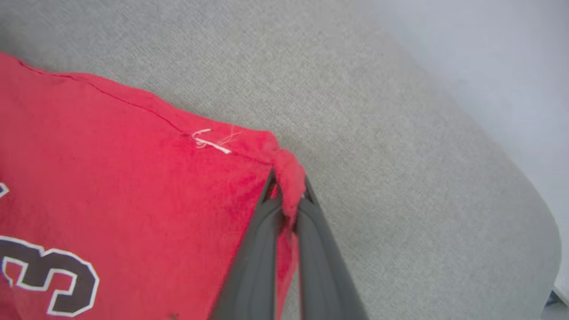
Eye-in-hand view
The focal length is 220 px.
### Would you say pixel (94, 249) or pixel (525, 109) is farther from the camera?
Pixel (525, 109), I'd say.

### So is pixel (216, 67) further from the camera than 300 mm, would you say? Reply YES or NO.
NO

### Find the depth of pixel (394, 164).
Its depth is about 221 mm.

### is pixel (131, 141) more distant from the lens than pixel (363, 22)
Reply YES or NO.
NO

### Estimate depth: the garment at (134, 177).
I'd estimate 170 mm.

